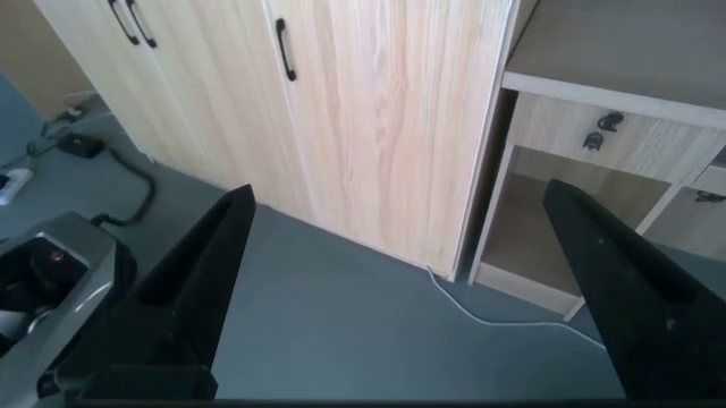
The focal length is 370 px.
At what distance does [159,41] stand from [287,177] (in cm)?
43.4

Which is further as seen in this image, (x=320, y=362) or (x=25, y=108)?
(x=25, y=108)

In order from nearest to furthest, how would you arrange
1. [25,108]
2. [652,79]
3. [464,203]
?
[652,79] → [464,203] → [25,108]

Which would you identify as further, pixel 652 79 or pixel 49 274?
pixel 49 274

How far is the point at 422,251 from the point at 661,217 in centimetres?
72.7

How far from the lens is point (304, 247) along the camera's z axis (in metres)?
1.17

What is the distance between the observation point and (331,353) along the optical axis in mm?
984

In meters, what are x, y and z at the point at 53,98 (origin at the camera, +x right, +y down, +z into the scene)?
(-1.290, -0.462, 1.527)

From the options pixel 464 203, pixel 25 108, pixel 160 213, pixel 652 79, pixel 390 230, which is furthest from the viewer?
pixel 25 108

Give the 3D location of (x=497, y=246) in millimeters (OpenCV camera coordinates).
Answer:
(352, 98, 1029)

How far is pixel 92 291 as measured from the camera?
0.89 meters

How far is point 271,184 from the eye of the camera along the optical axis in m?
1.09

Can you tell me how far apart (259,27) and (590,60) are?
0.58 meters

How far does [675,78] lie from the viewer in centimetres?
54.7

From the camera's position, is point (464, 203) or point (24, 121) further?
point (24, 121)

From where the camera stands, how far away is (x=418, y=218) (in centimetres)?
90.8

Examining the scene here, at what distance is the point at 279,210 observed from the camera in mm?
1184

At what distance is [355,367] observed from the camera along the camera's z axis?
962 millimetres

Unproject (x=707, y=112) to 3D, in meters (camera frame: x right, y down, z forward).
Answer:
(0.452, -0.131, 0.510)

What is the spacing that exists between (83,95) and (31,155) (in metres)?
0.33

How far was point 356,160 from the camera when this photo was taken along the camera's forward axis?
85.7 cm

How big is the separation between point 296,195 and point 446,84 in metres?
0.58

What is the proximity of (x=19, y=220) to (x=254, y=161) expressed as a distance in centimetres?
90.5
